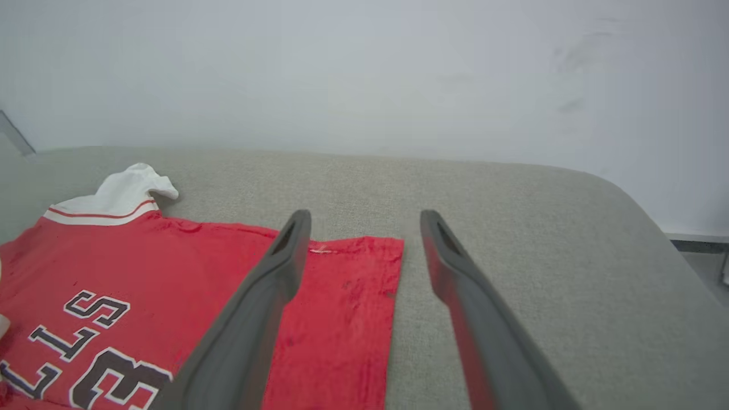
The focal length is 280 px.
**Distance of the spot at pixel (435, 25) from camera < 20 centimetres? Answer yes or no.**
No

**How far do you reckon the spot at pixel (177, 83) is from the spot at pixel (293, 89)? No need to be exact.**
Roughly 27 centimetres.

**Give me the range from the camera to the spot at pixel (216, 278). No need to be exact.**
Close to 25 centimetres.

